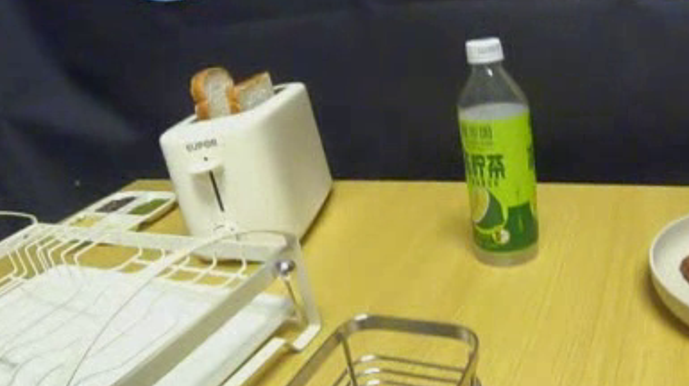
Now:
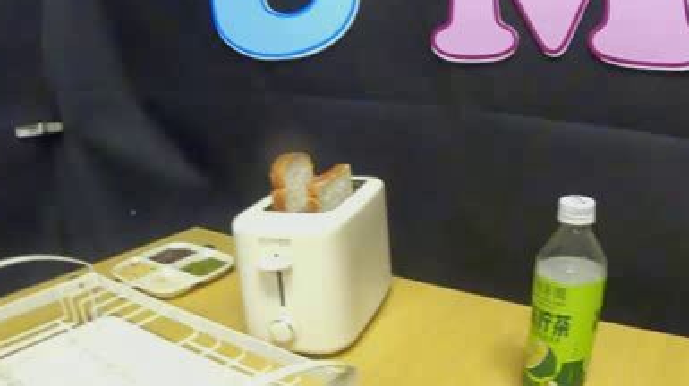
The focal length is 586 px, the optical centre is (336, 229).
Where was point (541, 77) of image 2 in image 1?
out of view
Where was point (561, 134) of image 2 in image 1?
[468, 13]
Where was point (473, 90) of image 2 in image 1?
out of view
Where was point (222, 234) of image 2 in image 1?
[160, 170]
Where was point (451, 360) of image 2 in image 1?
[402, 239]
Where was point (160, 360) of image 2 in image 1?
[112, 290]
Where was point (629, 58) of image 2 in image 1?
out of view
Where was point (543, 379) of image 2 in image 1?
[493, 230]
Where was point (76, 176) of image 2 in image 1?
[14, 157]
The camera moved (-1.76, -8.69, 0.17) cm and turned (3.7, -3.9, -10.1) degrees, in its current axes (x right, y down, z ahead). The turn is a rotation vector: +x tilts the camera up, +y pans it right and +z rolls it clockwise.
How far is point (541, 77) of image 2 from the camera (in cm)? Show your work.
In image 1: out of view, so can't triangulate
Depth by eye: about 65.3 cm
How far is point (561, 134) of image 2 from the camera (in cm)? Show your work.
In image 1: (468, 13)
Lens distortion: too large to triangulate
Depth by eye: about 66.3 cm
